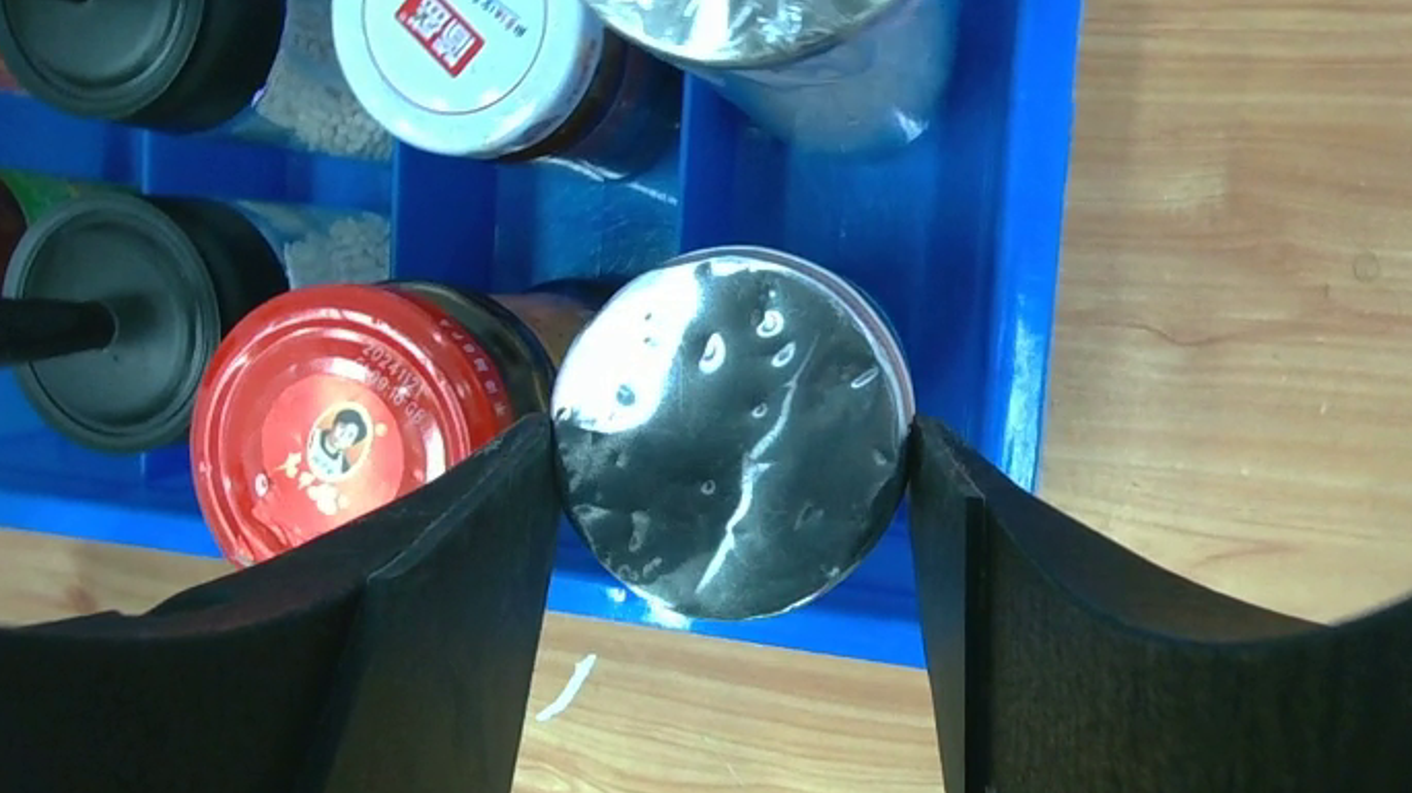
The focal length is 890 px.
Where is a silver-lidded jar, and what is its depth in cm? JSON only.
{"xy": [732, 386], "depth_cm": 13.2}
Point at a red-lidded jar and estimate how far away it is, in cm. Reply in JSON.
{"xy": [370, 380], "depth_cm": 16.1}
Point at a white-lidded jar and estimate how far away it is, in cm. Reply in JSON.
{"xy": [491, 71], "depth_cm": 19.5}
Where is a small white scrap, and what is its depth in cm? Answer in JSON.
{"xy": [582, 668], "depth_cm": 31.2}
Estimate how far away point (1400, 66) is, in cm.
25.2
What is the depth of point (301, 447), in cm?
16.4
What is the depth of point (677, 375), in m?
0.133
